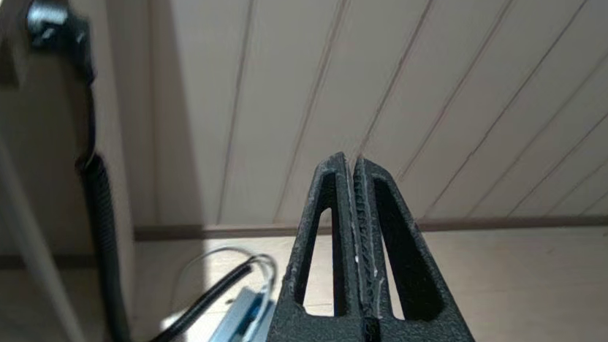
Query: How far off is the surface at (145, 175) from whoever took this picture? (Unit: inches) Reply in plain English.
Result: In camera coordinates, the surface at (145, 175) has a depth of 36.3 in.
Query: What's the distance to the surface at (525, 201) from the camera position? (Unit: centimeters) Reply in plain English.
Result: From the lens, the surface at (525, 201) is about 122.4 cm away.
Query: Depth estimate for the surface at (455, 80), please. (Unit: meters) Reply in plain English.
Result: The surface at (455, 80) has a depth from the camera of 0.841 m.
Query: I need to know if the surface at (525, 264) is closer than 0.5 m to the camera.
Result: no
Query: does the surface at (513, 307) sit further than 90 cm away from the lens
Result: yes
